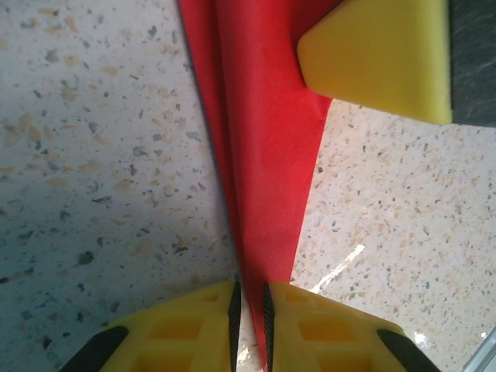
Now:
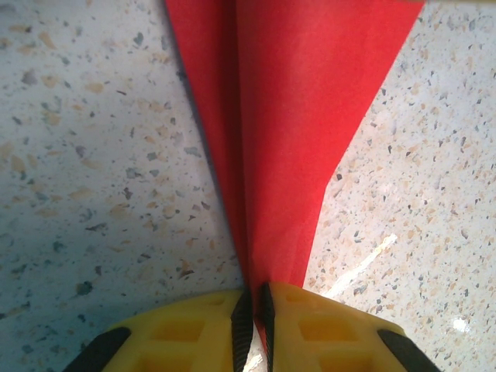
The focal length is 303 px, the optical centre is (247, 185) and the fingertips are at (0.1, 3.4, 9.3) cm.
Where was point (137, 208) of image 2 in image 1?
[140, 184]
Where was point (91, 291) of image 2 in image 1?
[91, 261]
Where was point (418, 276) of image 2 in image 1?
[387, 267]
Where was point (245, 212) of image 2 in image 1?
[237, 195]
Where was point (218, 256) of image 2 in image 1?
[210, 235]
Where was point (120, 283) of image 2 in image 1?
[119, 255]
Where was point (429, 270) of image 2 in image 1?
[396, 262]
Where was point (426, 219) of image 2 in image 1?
[394, 215]
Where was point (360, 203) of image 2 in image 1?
[338, 195]
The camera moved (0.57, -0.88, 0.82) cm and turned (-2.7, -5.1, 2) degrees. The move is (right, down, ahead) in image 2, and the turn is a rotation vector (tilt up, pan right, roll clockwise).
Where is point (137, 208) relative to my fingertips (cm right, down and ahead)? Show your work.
In image 1: (140, 184)
Lens distortion: small
Without the rotation = (140, 184) rotated by (2.7, 5.1, -2) degrees = (169, 173)
Parallax in y = 173 − 208 = -35 px
Pixels from centre = 173 − 185 = -12 px
Depth = (focal length × move down − pixels from centre × move ahead) / parallax = (303 × (-0.88) − (-12) × 0.82) / (-35) = (-266.64 − (-9.84)) / (-35) = -256.8 / (-35) = 7.3 cm
Right of the camera = (x − centre x) × depth / focal length = (137 − 247) × 7.3 / 303 = -2.7 cm
Down from the camera = (y − centre y) × depth / focal length = (208 − 185) × 7.3 / 303 = 0.6 cm
From the fingertips = (right, down, depth) − fingertips = (-2.7, 0.6, 7.3) − (0.1, 3.4, 9.3) = (-2.8, -2.8, -2.0) cm
Between the fingers? no
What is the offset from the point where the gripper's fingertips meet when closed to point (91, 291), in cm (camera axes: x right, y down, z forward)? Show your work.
In image 1: (91, 261)
Lens distortion: small
Without the rotation = (91, 261) rotated by (2.7, 5.1, -2) degrees = (127, 248)
Parallax in y = 248 − 291 = -43 px
Pixels from centre = 248 − 185 = 63 px
Depth = (focal length × move down − pixels from centre × move ahead) / parallax = (303 × (-0.88) − 63 × 0.82) / (-43) = (-266.64 − 51.66) / (-43) = -318.3 / (-43) = 7.4 cm
Right of the camera = (x − centre x) × depth / focal length = (91 − 247) × 7.4 / 303 = -3.8 cm
Down from the camera = (y − centre y) × depth / focal length = (291 − 185) × 7.4 / 303 = 2.6 cm
From the fingertips = (right, down, depth) − fingertips = (-3.8, 2.6, 7.4) − (0.1, 3.4, 9.3) = (-3.9, -0.8, -1.9) cm
Between the fingers? maybe
